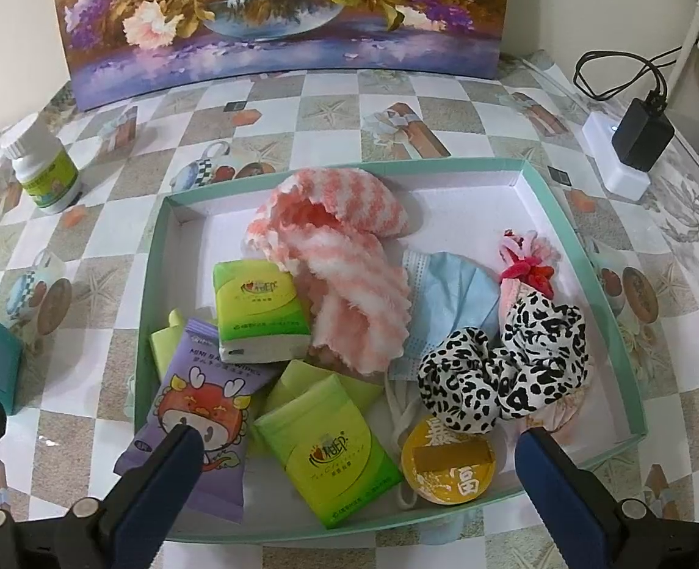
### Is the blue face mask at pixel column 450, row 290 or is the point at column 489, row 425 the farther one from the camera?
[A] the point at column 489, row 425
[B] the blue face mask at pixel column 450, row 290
[B] the blue face mask at pixel column 450, row 290

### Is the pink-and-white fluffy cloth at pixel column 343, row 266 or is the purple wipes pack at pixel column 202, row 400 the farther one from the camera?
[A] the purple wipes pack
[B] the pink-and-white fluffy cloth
[B] the pink-and-white fluffy cloth

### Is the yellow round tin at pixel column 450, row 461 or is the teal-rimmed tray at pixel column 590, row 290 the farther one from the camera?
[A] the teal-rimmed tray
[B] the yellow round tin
[A] the teal-rimmed tray

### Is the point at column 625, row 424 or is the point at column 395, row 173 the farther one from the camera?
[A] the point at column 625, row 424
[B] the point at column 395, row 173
[B] the point at column 395, row 173

